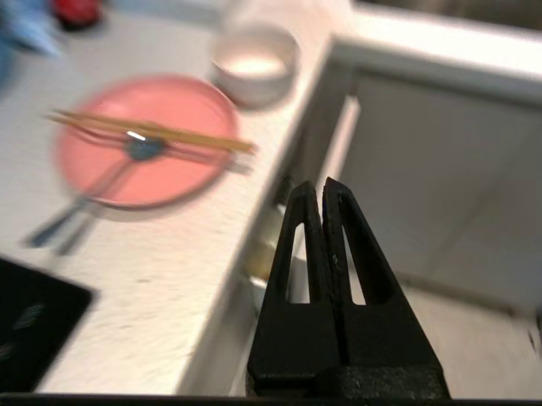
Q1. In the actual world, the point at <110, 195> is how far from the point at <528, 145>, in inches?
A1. About 26.4 inches apart.

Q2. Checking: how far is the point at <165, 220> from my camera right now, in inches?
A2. Looks like 14.8 inches.

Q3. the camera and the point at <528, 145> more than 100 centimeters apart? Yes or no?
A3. No

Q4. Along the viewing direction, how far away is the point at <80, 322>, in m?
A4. 0.311 meters, roughly.

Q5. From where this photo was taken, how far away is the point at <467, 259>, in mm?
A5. Somewhere near 957 millimeters.

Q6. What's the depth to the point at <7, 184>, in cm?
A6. 40.9 centimeters or so.

